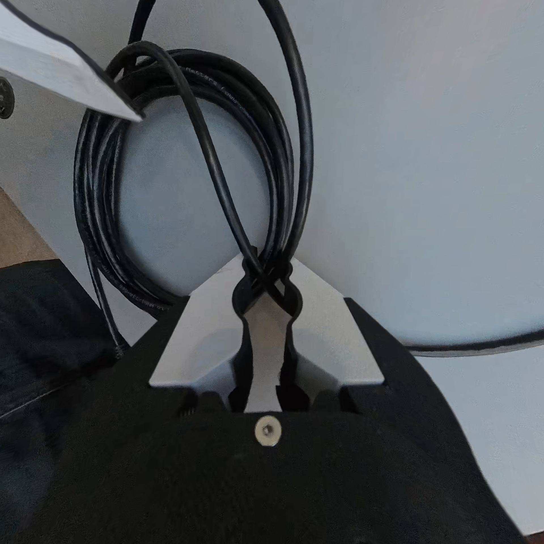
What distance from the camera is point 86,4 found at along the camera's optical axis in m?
0.171

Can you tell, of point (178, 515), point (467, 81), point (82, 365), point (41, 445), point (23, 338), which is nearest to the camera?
point (178, 515)

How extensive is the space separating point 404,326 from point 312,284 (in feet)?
0.260

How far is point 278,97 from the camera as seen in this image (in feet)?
0.463

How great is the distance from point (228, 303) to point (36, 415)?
10.67 inches

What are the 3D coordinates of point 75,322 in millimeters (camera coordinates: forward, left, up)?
(284, 245, -62)

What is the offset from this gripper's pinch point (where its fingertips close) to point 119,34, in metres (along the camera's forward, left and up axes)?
(0.014, 0.110, 0.160)

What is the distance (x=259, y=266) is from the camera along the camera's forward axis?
0.123m

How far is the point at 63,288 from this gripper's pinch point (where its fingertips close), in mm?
306

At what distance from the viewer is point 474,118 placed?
0.115m

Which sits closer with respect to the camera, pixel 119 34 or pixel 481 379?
pixel 481 379

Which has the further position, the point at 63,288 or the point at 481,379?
the point at 63,288

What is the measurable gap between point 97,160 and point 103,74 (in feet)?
0.335

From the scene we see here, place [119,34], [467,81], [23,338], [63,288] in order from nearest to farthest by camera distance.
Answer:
[467,81]
[119,34]
[23,338]
[63,288]

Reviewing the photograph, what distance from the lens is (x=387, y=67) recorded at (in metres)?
0.122

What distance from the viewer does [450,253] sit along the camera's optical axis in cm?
12.7

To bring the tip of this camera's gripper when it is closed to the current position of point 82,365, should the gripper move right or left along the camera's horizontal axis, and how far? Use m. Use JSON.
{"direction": "left", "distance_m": 0.222}

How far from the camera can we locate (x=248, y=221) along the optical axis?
16.1 centimetres

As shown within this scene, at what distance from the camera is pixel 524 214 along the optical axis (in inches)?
4.52

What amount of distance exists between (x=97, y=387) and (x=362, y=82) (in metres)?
0.385

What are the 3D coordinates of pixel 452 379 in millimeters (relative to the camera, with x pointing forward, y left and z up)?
(137, -108, -64)

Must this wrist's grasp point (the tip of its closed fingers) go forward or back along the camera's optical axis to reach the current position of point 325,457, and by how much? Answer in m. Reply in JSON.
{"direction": "back", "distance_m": 0.107}

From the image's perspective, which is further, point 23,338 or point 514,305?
point 23,338

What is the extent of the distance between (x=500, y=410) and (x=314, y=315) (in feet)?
0.459

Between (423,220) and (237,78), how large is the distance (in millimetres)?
132

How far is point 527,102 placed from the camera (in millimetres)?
108

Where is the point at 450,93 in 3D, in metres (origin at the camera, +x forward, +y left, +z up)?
(0.116, -0.091, 0.091)
